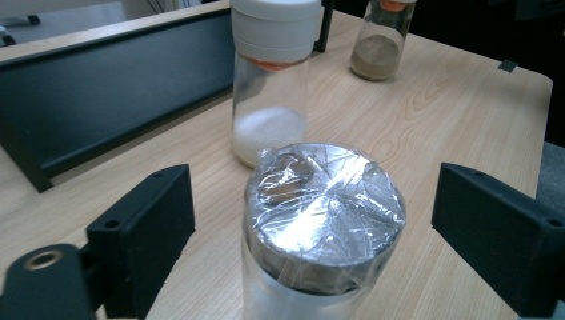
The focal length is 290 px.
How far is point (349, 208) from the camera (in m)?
0.095
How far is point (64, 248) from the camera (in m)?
0.060
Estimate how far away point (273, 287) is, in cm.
9.4
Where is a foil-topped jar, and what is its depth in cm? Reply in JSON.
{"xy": [324, 223], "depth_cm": 9.0}
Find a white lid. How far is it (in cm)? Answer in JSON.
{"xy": [275, 24], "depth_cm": 16.3}
